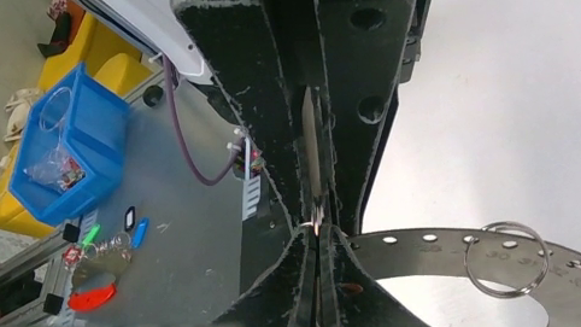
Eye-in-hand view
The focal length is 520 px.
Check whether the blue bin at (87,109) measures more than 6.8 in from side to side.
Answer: Yes
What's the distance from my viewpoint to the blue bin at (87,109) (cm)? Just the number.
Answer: 86.9
